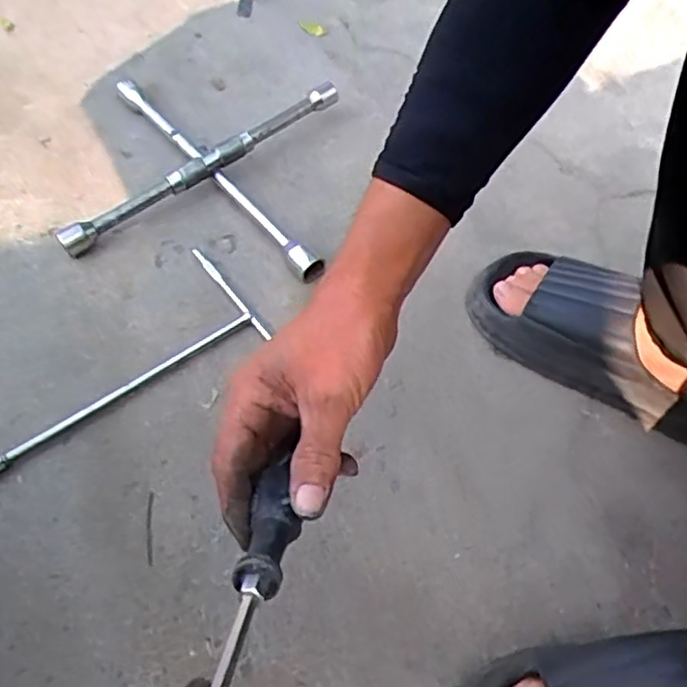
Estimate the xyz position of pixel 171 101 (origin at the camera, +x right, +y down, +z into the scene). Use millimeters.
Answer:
(-196, -276, 730)

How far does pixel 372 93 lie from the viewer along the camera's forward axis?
31.43 inches

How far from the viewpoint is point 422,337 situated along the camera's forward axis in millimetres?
627

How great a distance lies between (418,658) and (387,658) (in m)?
0.023

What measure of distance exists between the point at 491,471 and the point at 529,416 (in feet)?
0.230

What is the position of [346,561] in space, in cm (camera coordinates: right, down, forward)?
(0.2, 17.2, 50.4)

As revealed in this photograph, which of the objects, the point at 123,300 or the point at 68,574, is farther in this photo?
the point at 123,300

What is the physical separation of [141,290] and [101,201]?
117 millimetres

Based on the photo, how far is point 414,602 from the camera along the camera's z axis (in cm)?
49.4

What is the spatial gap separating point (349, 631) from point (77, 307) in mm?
373

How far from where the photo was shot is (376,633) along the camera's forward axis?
1.576 ft

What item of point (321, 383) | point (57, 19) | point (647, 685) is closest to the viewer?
point (321, 383)

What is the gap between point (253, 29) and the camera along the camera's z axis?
83.8cm

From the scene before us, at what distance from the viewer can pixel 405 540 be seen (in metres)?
0.516

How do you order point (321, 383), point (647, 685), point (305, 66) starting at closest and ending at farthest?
point (321, 383) < point (647, 685) < point (305, 66)

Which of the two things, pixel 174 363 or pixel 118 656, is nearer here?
pixel 118 656

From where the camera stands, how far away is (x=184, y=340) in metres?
0.589

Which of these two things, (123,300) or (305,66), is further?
(305,66)

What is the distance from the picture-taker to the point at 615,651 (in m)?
0.427

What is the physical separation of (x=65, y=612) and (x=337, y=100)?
1.940ft

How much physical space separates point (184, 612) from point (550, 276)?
426 mm

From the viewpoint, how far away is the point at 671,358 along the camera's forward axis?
535 millimetres

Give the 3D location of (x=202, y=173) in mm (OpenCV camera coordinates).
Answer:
(-145, -176, 662)
